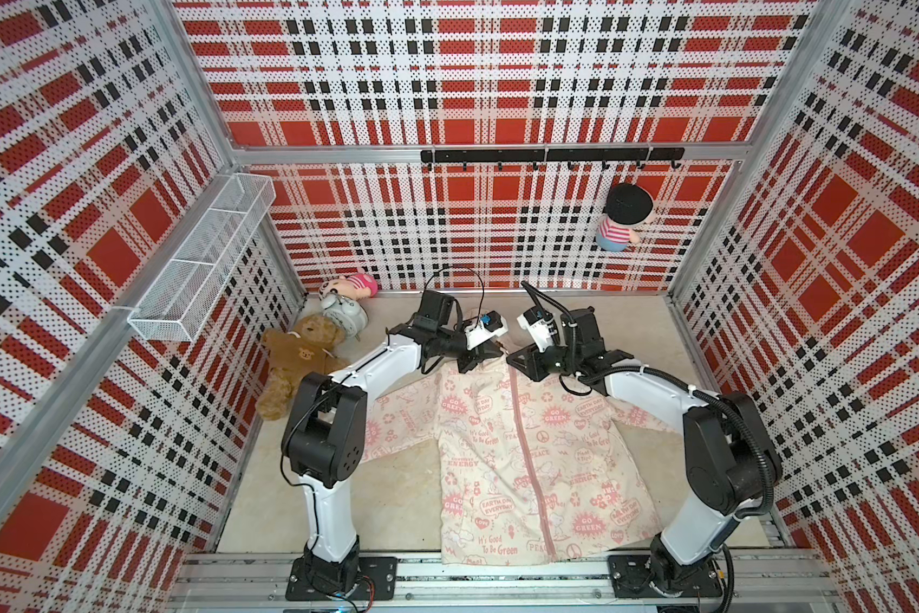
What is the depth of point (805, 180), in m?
0.792
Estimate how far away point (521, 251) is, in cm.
118.9
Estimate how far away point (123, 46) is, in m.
0.655
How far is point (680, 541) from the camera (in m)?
0.622
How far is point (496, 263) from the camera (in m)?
1.226
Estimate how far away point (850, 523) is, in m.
0.708
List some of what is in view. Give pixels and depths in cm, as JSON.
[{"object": "black-haired striped doll", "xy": [627, 205], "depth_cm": 94.2}, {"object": "white wire mesh basket", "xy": [176, 305], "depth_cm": 69.7}]
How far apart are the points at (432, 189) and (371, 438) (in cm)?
63.1
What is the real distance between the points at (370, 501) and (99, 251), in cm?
63.9
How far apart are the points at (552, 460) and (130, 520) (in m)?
0.782
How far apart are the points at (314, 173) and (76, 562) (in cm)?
83.8
